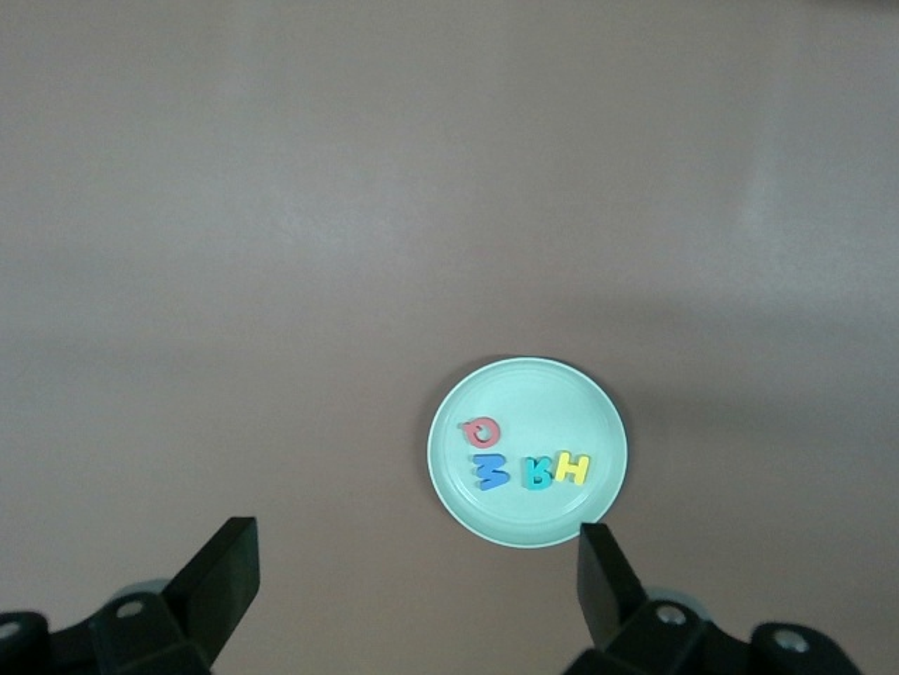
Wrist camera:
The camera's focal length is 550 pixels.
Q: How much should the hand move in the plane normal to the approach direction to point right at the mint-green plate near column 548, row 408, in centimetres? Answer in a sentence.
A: The gripper should go 10.7 cm right and 4.0 cm down.
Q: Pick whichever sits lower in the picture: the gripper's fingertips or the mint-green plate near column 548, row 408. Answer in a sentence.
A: In the picture, the gripper's fingertips appear lower than the mint-green plate near column 548, row 408.
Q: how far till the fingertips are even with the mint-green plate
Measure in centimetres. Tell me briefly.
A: 39.7 cm or so.
